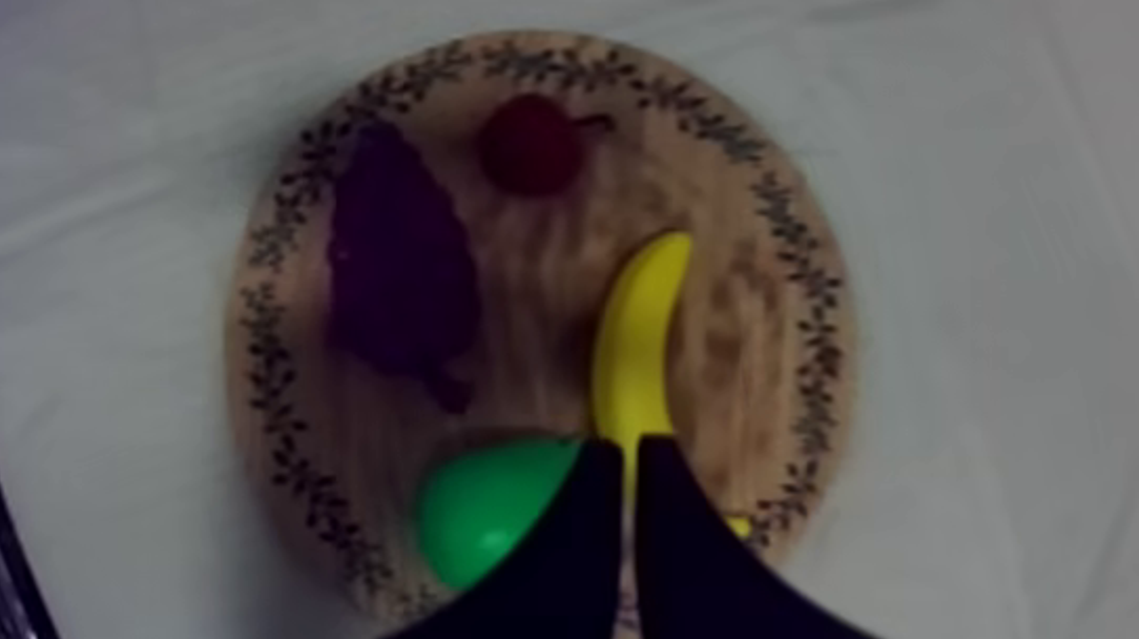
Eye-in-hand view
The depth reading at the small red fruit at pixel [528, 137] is 35.6 centimetres.
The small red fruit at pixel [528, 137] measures 4.6 centimetres across.
